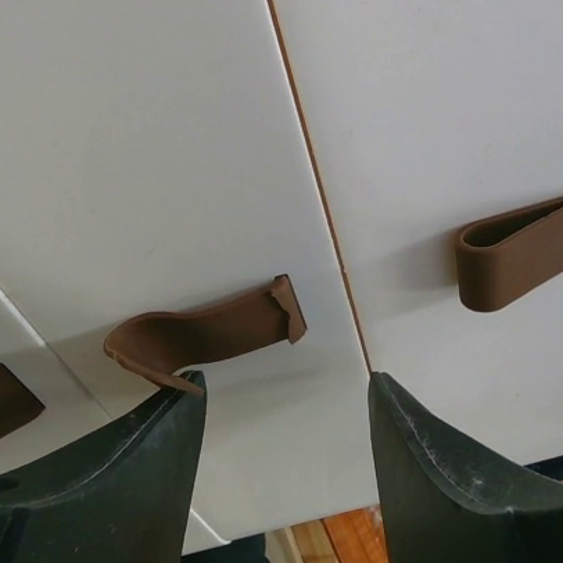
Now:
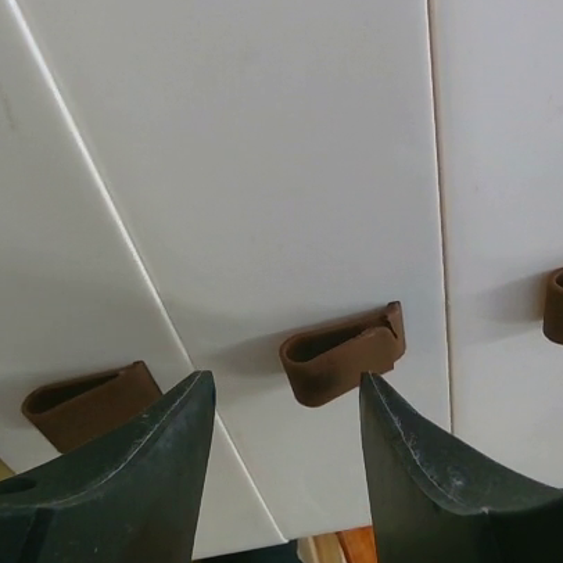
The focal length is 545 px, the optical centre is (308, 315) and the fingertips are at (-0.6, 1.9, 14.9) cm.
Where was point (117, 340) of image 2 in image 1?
out of view
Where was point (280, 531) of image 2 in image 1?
[216, 532]
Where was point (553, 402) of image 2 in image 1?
[489, 376]
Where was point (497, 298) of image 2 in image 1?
[401, 264]
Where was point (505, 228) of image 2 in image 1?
[394, 180]
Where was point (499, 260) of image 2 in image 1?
[394, 217]
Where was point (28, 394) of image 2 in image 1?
out of view
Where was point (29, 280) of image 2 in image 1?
out of view
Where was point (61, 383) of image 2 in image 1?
out of view
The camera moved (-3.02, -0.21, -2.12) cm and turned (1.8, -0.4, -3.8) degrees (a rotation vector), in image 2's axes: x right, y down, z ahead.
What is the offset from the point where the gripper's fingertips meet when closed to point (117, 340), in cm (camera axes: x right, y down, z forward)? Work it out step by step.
Match in image 1: out of view, so can't triangulate
Depth by eye ≈ 15.6 cm
Right of the camera = (x - centre x) · depth / focal length = (117 - 308) · 15.6 / 545 = -5.5 cm
Down from the camera = (y - centre y) · depth / focal length = (340 - 315) · 15.6 / 545 = 0.7 cm
From the fingertips = (right, down, depth) - fingertips = (-5.5, 0.7, 15.6) - (-0.6, 1.9, 14.9) = (-4.9, -1.2, 0.7) cm
Between the fingers? maybe
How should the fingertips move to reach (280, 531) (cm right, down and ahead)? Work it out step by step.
Match in image 1: (216, 532)
Lens distortion: small
With the camera's turn undone = (216, 532) rotated by (-1.8, 0.4, 3.8) degrees = (204, 545)
Parallax in x = 204 - 280 = -76 px
Pixels from centre = 204 - 308 = -104 px
Depth = (focal length · move right - pixels from centre · move ahead) / parallax = (545 · (-3.02) - (-104) · (-2.12)) / (-76) = (-1645.9 - 220.48) / (-76) = -1866.38 / (-76) = 24.6 cm
Right of the camera = (x - centre x) · depth / focal length = (280 - 308) · 24.6 / 545 = -1.3 cm
Down from the camera = (y - centre y) · depth / focal length = (531 - 315) · 24.6 / 545 = 9.7 cm
From the fingertips = (right, down, depth) - fingertips = (-1.3, 9.7, 24.6) - (-0.6, 1.9, 14.9) = (-0.7, 7.8, 9.7) cm
Between the fingers? no
